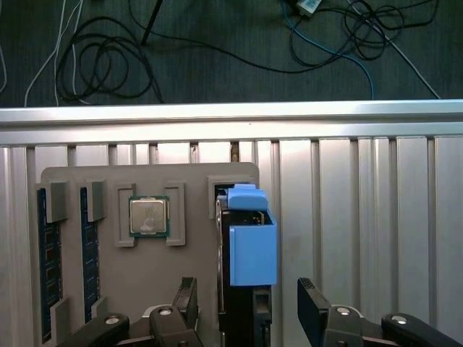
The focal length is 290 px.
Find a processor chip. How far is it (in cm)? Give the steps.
Pixel: (148, 210)
Endpoints: (149, 196), (149, 236)
Size in the image = 236 - 196 = 40 px
Actual size ≈ 3.7 cm
Distance from the camera = focal length × actual size / size in the image = 290 × 3.7 / 40 = 26.8 cm
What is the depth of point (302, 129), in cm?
28.5
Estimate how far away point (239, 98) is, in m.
1.127
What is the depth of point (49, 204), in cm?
24.7
